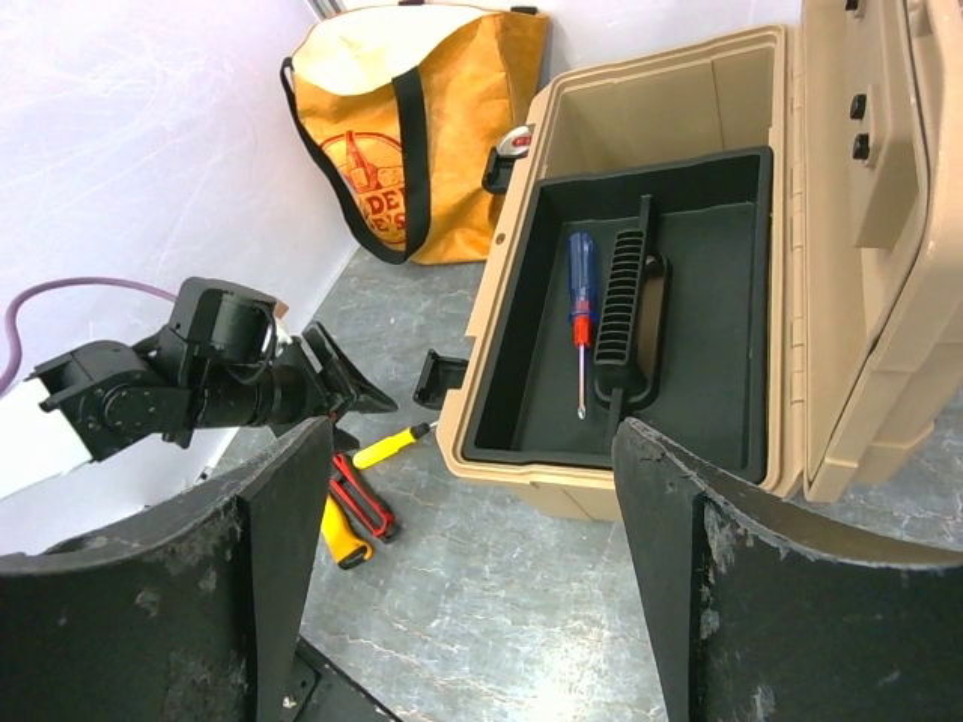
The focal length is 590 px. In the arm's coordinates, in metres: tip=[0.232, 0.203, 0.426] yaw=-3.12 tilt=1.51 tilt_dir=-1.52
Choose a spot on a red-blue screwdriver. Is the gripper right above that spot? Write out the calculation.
Red-blue screwdriver: at (580, 241)
Going straight down, the gripper lands at: (698, 662)
Error right in the image ≈ -0.012 m
Error up in the image ≈ 0.325 m
Image right, in the arm's axes = (cos(yaw), sin(yaw)) = (cos(-3.12), sin(-3.12)) = (-1.000, -0.022)
Image up, in the arm's axes = (-sin(yaw), cos(yaw)) = (0.022, -1.000)
Move = error right · image right + error up · image up = -0.012 · (-1.000, -0.022) + 0.325 · (0.022, -1.000) = (0.019, -0.325) m
New position = tip + move = (0.232, 0.203) + (0.019, -0.325) = (0.251, -0.122) m
Distance to move = √(0.019² + (-0.325)²) = 0.326 m
Lined up (within 0.02 m)? 0.326 ≥ 0.02, so no
